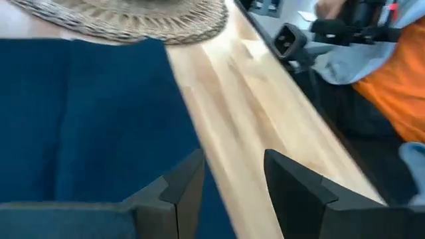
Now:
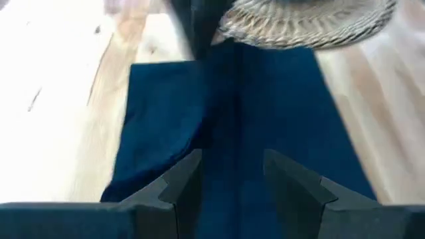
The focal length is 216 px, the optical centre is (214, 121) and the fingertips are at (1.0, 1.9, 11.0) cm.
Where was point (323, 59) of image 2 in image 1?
[169, 53]
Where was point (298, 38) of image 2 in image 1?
[144, 33]
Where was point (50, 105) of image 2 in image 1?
out of view
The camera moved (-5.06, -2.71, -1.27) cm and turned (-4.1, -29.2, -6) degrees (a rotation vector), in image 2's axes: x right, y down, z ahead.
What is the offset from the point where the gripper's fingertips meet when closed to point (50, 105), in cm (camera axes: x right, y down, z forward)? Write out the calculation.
Match in image 1: out of view, so can't triangulate
Depth by eye ≈ 25.7 cm
Right of the camera ≈ -19.7 cm
Down from the camera ≈ -1.8 cm
Offset = (right, down, depth) - fingertips = (-19.7, -1.8, 25.7) - (1.0, 1.9, 11.0) = (-20.7, -3.7, 14.7) cm
If I closed now, would that point be between the fingertips? no
